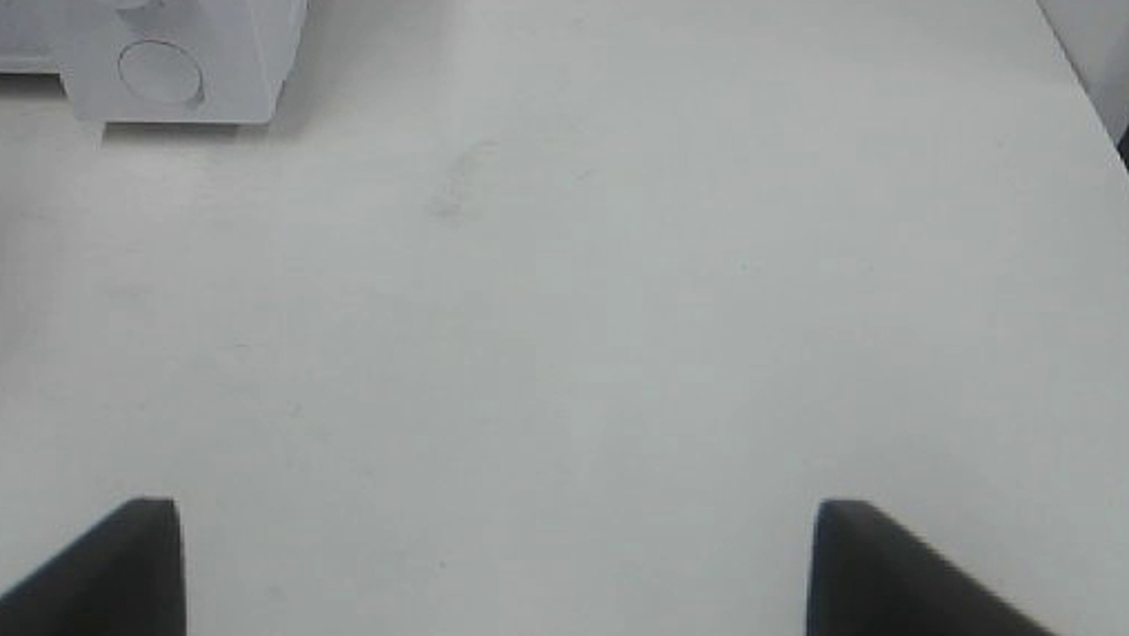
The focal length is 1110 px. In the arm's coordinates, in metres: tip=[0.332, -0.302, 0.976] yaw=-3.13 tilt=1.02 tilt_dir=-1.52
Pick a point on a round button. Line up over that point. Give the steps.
Round button: pixel (161, 72)
Going straight down, the gripper lands: below the picture
Gap right in the picture: about -0.156 m
Gap up in the picture: about 0.332 m
Picture right, in the arm's axes = (cos(yaw), sin(yaw)) = (cos(-3.13), sin(-3.13)) = (-1.000, -0.012)
Picture up, in the arm's axes = (-sin(yaw), cos(yaw)) = (0.012, -1.000)
Move = gap right * picture right + gap up * picture up = -0.156 * (-1.000, -0.012) + 0.332 * (0.012, -1.000) = (0.160, -0.330) m
Goal = tip + move = (0.332, -0.302) + (0.160, -0.330) = (0.492, -0.632) m
Distance to move = sqrt(0.160^2 + (-0.330)^2) = 0.367 m
Lined up already (within 0.02 m)? 0.367 >= 0.02, so no
